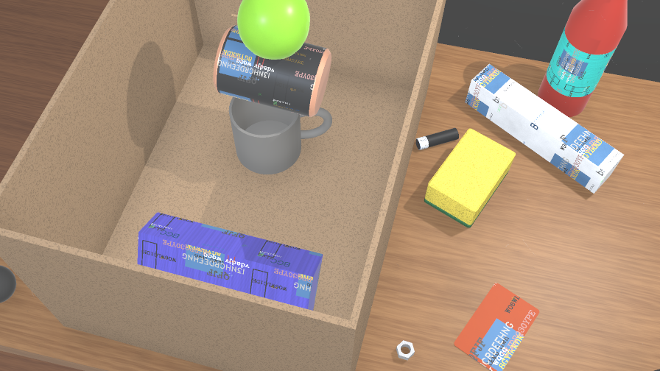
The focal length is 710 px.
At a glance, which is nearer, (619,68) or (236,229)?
(236,229)

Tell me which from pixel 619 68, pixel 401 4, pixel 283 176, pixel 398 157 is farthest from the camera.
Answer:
pixel 619 68

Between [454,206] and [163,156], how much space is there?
0.342 m

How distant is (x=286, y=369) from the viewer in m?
0.644

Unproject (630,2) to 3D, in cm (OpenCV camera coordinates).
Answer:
(45.7, -27.8, 108.2)

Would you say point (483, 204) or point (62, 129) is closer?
point (62, 129)

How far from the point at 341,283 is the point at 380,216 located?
0.221 meters

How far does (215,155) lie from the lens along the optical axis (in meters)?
0.836

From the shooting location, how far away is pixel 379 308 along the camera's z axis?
2.444ft

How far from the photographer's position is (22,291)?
0.751m

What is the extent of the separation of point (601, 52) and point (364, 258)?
0.340 meters

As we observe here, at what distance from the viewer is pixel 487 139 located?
2.644 feet

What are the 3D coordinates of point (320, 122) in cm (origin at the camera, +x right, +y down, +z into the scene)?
(-1.1, -7.6, 86.2)

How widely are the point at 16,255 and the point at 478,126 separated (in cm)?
53.8

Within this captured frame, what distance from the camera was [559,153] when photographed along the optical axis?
816 mm

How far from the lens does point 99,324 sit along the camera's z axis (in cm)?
68.6

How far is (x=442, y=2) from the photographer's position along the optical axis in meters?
0.668

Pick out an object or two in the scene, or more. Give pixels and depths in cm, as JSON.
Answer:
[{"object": "card", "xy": [496, 328], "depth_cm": 73.4}, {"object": "box", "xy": [543, 128], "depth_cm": 81.0}, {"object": "battery", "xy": [437, 138], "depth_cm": 83.9}, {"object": "mug", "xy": [272, 146], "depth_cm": 77.7}]
